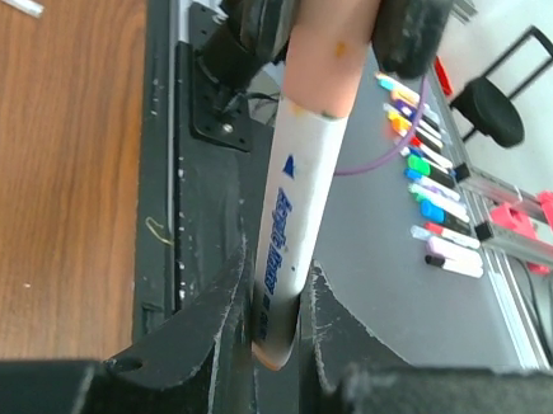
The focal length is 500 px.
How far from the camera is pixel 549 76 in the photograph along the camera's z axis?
7.743 ft

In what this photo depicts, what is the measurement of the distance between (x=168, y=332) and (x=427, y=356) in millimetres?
513

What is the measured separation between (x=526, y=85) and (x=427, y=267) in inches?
69.80

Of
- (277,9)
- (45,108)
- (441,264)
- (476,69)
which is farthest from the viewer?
(476,69)

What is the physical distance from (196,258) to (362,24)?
36.2 centimetres

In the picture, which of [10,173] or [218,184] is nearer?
[10,173]

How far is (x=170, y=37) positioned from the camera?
540 mm

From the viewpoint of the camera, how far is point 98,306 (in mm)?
347

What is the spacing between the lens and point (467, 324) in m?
0.631

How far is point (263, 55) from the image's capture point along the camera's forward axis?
6.3 cm

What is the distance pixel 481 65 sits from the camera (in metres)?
2.605

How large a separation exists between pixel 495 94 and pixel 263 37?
7.167 ft

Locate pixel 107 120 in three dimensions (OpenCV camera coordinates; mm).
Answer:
(-144, -75, 428)

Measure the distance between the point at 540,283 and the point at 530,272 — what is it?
0.120 feet

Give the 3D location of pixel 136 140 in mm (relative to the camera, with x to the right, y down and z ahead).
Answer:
(-122, -59, 437)

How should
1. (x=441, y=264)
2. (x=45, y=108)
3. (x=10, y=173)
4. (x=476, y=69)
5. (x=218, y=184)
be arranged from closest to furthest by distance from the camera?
(x=10, y=173), (x=45, y=108), (x=218, y=184), (x=441, y=264), (x=476, y=69)

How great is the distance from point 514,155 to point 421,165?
1922mm

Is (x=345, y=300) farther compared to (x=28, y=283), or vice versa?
(x=345, y=300)

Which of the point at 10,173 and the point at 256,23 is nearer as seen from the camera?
the point at 256,23

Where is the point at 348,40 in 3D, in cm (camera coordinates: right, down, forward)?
(1.0, -2.4, 7.0)

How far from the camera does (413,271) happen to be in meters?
0.610

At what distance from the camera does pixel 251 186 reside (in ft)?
1.625

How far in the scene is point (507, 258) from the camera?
2.663 ft
